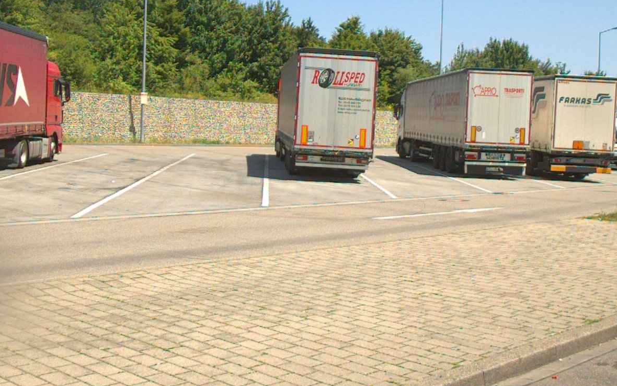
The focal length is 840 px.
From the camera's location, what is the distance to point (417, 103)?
4216 centimetres

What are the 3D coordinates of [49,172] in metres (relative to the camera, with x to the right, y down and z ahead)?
(-7.73, -0.57, 24.96)

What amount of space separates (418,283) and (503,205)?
12524 millimetres

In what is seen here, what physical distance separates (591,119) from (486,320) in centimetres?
2845

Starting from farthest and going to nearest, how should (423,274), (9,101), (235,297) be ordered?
(9,101) > (423,274) > (235,297)

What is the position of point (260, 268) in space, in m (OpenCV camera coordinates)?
(-0.51, 0.75, 8.94)

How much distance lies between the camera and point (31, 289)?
725cm

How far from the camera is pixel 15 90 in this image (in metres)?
24.5

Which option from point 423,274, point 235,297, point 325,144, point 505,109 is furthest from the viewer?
point 505,109

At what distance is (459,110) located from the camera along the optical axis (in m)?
33.1

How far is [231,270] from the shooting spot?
8763mm

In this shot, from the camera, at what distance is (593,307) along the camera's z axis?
761 cm

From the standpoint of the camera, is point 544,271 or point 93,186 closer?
point 544,271

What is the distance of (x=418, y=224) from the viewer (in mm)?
14847

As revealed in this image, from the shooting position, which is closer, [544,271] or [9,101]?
[544,271]

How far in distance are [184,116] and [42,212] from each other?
116 ft

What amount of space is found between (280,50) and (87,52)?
15.6m

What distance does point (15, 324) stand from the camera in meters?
6.14

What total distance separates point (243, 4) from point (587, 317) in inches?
2207

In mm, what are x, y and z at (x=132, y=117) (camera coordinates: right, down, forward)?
(-10091, -4109, 47781)

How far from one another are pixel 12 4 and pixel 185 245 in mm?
37004

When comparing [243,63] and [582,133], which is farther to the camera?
[243,63]

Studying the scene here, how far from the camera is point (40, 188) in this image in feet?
66.4
